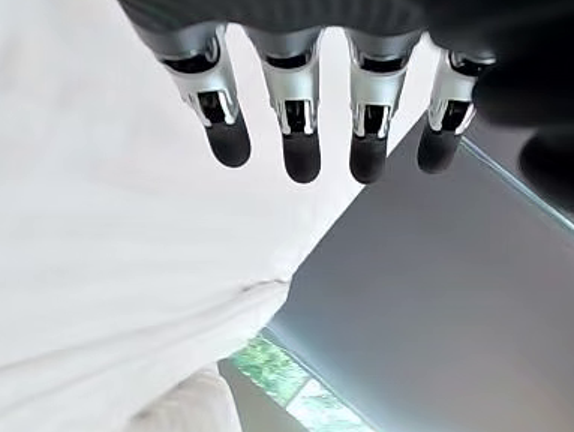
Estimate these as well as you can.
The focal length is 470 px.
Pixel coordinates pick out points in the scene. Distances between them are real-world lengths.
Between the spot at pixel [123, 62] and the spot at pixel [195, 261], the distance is 28.4 cm.
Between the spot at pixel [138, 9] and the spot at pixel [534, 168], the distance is 7.3 cm.
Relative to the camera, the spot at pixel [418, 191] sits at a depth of 137.8 cm.
